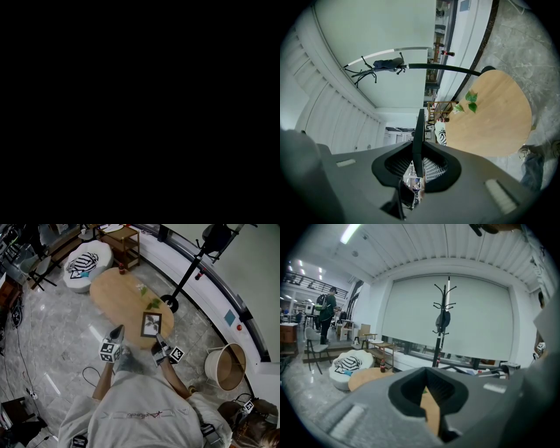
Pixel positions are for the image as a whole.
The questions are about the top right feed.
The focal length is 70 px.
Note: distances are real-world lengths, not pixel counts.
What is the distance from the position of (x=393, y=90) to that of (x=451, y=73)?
1318mm

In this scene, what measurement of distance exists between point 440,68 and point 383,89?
1424 mm

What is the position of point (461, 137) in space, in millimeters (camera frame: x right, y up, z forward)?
(430, -271, 572)

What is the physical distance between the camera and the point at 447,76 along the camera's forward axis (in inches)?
40.38

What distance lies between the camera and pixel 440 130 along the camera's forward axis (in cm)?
158.0

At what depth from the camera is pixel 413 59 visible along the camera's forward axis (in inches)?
35.70

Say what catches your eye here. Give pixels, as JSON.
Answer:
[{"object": "bench", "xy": [490, 122]}]

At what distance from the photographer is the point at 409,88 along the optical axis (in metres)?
1.511

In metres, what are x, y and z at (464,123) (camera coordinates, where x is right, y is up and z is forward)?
(0.429, -0.121, 0.542)

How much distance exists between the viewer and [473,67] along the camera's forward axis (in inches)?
29.07

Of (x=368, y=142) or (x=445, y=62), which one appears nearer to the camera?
(x=445, y=62)

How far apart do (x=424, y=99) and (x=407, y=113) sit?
2.409ft

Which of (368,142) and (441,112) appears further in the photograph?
(368,142)

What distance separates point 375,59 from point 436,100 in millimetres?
1687

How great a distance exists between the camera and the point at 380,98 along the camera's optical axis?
1.821 m

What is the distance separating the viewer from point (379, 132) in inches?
114.48

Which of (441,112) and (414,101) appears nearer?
(441,112)

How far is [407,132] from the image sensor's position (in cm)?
653.5
